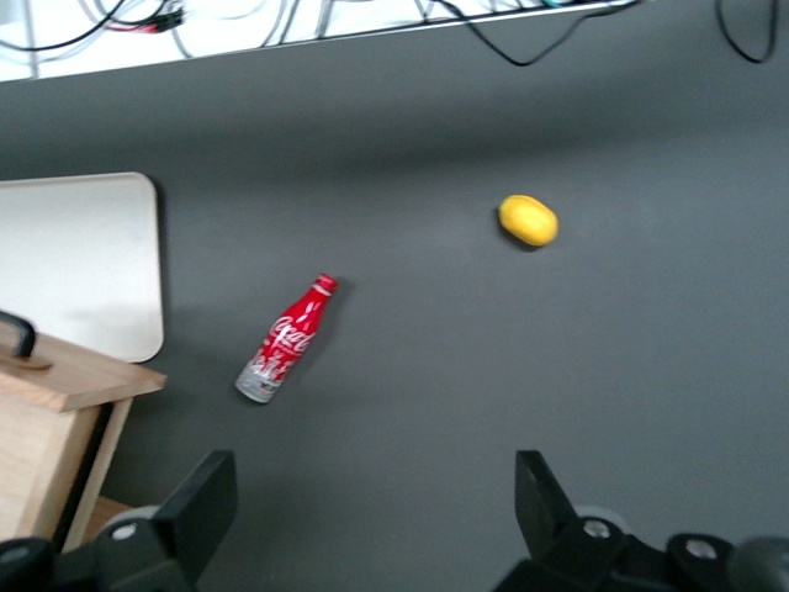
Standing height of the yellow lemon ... 1.5 inches.
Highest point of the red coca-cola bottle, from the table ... 2.0 inches.
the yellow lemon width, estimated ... 2.2 inches.
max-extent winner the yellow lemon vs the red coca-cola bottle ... The red coca-cola bottle.
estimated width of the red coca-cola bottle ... 2.0 inches.
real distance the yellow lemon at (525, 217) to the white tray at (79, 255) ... 24.8 inches.
